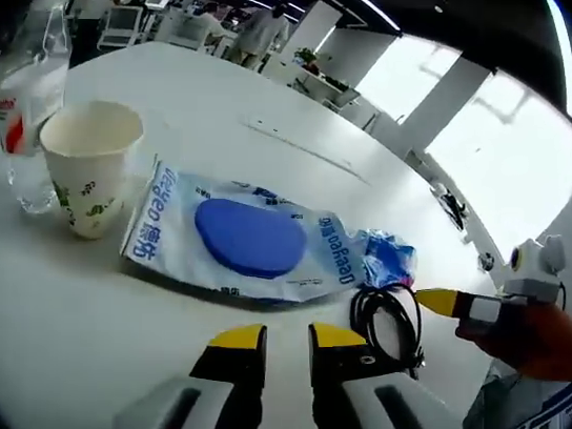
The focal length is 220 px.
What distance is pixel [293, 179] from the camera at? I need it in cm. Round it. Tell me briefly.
Measured from the camera, pixel [293, 179] is 32 cm away.
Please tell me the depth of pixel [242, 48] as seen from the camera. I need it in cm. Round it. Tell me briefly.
The distance between the lens and pixel [242, 48] is 200 cm.
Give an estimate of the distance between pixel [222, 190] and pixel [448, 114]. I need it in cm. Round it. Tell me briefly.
Pixel [222, 190] and pixel [448, 114] are 321 cm apart.
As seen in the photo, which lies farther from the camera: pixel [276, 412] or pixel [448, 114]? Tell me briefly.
Seen from the camera, of pixel [276, 412] and pixel [448, 114] the further one is pixel [448, 114].
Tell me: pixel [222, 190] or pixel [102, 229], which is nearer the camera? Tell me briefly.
Of pixel [222, 190] and pixel [102, 229], the shallower in depth is pixel [102, 229].
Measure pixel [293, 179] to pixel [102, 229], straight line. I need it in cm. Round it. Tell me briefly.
The estimated distance from pixel [102, 229] to pixel [293, 179] is 25 cm.
